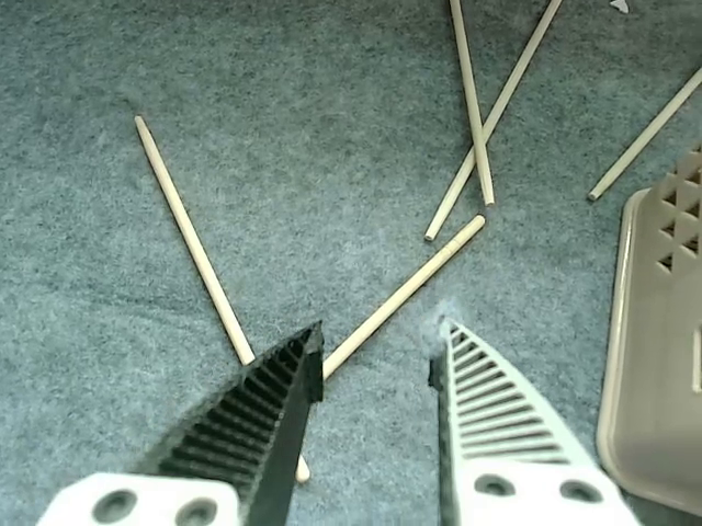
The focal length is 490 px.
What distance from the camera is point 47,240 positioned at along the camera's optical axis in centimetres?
22.6

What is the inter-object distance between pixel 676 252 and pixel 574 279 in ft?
0.14

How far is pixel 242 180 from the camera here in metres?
0.24

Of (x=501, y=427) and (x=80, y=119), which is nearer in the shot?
(x=501, y=427)

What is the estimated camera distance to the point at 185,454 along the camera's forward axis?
0.271ft

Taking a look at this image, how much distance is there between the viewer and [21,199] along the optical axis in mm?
235

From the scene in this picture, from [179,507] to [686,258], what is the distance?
19.4 cm

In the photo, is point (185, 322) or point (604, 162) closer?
point (185, 322)

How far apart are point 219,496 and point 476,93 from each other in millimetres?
251

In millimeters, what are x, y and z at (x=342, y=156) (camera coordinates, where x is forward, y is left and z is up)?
(250, 4, 54)

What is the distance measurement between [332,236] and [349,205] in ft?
0.06

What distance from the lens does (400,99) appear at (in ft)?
0.87

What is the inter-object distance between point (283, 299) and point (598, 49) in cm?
23.1

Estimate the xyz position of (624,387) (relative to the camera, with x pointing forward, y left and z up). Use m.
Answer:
(0.199, -0.109, -0.050)

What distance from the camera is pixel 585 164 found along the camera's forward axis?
253 mm

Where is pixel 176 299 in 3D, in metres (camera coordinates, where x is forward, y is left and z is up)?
(0.216, 0.076, -0.016)

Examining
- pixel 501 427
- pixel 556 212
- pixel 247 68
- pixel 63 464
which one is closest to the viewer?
pixel 501 427

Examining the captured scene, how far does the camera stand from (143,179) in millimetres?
241

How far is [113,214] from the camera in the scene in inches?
9.16

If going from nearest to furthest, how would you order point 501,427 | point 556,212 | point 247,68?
point 501,427 < point 556,212 < point 247,68

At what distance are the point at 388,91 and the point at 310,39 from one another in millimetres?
56

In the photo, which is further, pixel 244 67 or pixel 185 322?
pixel 244 67

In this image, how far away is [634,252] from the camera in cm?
22.9
